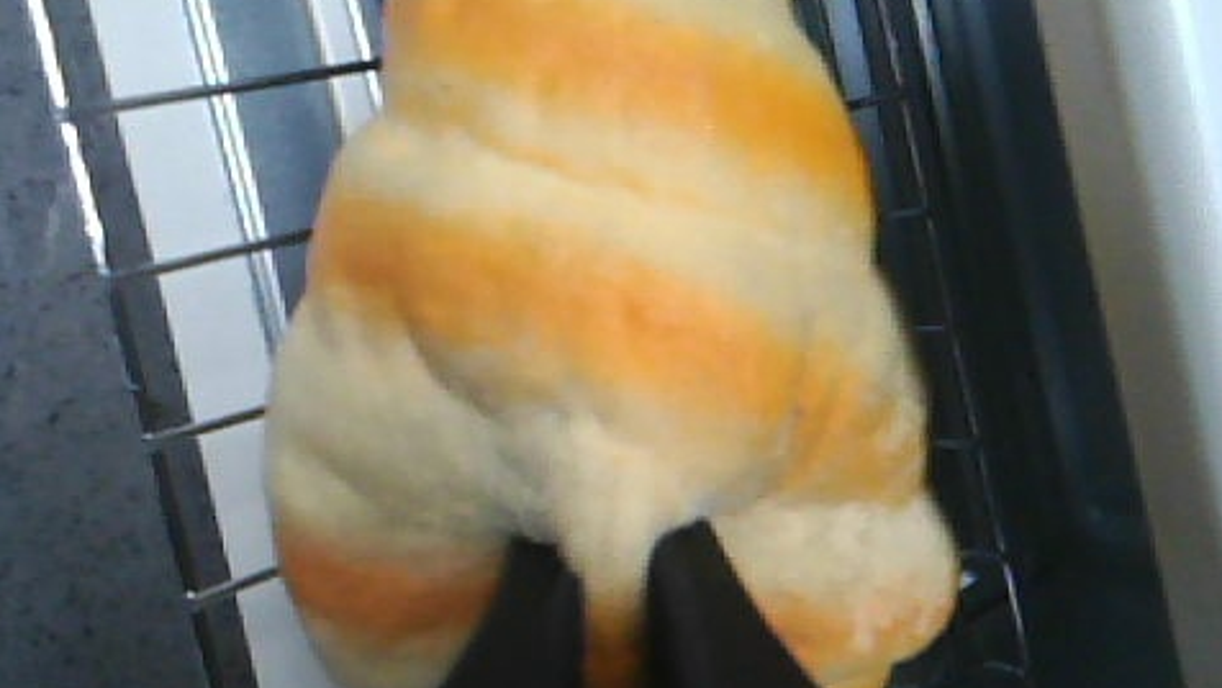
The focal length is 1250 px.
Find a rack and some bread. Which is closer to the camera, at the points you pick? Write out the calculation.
Rack: pixel (180, 186), depth ≈ 21.9 cm
Bread: pixel (602, 234), depth ≈ 11.3 cm
Comparison: 11.3 < 21.9
Closer: bread
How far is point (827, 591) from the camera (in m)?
0.119
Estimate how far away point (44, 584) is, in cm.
23.2
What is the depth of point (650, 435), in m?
0.109
